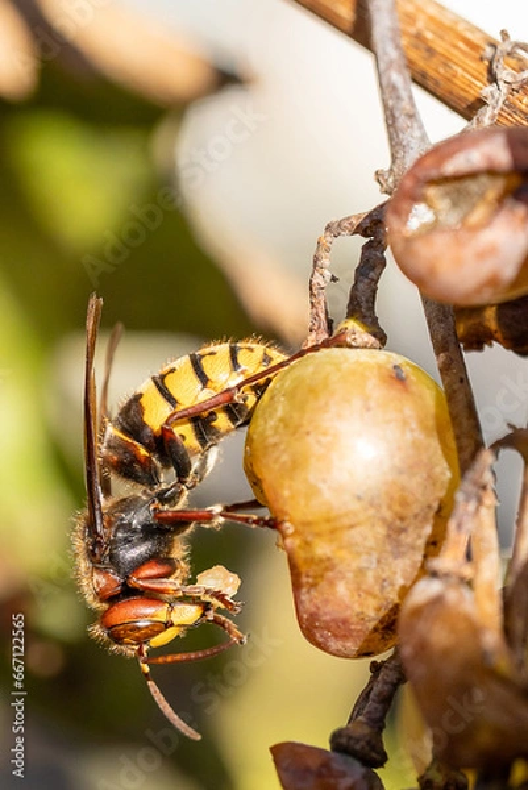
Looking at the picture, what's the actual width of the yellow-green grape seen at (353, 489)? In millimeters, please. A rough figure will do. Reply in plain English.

12 millimeters or so.

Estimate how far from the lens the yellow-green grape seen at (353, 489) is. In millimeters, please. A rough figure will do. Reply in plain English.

Its depth is about 97 millimeters.

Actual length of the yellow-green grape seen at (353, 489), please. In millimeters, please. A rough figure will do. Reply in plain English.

Roughly 18 millimeters at its longest.

